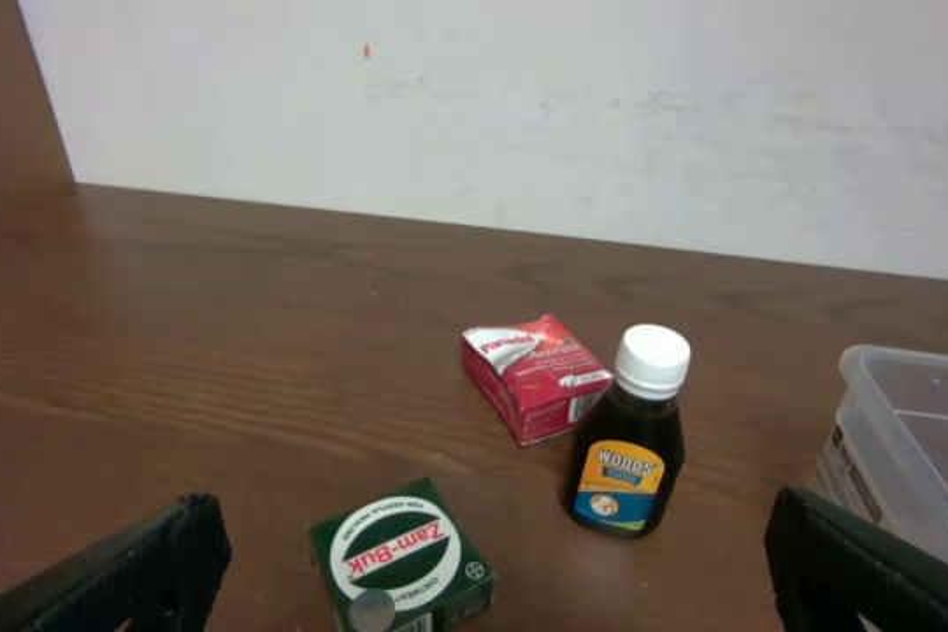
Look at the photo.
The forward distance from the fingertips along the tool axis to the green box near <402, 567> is 10 cm.
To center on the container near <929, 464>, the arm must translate right.
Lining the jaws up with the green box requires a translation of 3 cm to the left and 13 cm down.
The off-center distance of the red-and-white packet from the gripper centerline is 3 cm to the right.
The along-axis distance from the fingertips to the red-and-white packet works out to 23 cm.
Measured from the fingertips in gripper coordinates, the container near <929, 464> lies 16 cm to the right, 7 cm down and 9 cm forward.
